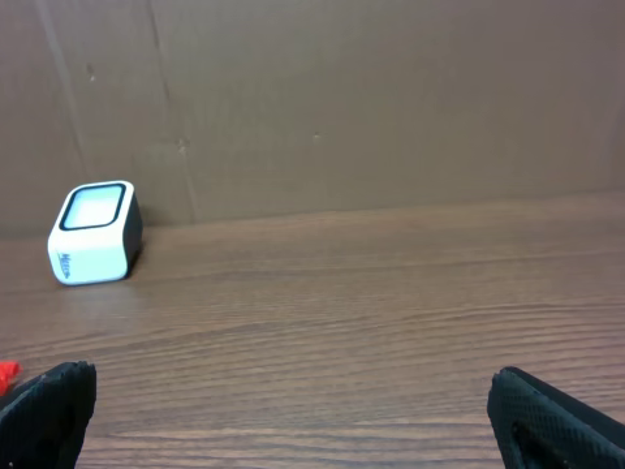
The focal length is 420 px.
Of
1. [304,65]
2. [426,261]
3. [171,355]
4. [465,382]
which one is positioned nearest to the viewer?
[465,382]

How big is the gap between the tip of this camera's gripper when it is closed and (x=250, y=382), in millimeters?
263

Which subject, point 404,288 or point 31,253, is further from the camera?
point 31,253

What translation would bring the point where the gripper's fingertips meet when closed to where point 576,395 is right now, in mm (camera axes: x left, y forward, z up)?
(-194, 217, -81)

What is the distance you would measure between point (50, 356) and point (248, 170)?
1.141 feet

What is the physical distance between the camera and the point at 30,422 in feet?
0.24

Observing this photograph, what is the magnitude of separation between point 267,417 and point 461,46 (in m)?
0.50

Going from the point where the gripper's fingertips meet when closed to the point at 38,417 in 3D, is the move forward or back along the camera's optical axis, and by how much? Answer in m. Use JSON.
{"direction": "back", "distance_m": 0.021}

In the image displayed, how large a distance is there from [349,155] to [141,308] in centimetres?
34.8

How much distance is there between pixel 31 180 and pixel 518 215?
0.71 metres

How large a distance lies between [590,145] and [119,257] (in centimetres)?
65.6

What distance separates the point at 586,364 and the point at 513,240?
214 mm

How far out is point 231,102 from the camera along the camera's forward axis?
0.57 m

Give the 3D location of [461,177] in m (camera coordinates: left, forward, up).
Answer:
(-0.218, 0.633, 0.084)

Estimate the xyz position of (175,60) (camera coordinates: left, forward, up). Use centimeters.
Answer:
(18.1, 54.3, 22.9)

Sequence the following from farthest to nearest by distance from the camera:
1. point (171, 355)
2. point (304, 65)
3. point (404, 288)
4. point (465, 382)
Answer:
point (304, 65)
point (404, 288)
point (171, 355)
point (465, 382)

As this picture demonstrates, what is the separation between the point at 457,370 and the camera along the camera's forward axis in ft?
1.11

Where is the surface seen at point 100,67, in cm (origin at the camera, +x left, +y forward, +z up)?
(28.1, 54.2, 22.2)

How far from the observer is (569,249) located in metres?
0.50

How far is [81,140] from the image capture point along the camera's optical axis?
0.59 metres

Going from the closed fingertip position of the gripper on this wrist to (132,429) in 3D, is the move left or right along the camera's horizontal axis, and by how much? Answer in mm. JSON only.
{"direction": "left", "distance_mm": 128}

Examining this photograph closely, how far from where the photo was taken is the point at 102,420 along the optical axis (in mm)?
313

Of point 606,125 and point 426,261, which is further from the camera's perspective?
point 606,125

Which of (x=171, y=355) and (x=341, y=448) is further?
(x=171, y=355)

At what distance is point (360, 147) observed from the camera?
606mm

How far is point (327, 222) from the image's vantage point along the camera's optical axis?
0.61 meters

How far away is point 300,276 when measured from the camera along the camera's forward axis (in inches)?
18.95
